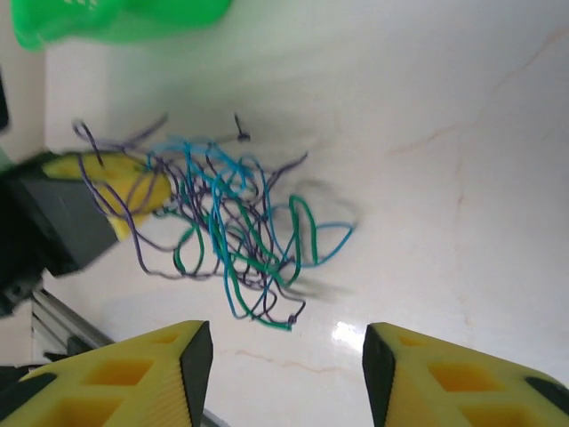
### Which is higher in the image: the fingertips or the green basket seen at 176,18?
In the image, the green basket seen at 176,18 appears higher than the fingertips.

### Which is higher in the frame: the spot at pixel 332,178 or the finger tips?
In the frame, the spot at pixel 332,178 appears higher than the finger tips.

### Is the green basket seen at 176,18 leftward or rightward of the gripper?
With the gripper as reference, the green basket seen at 176,18 sits to the left.

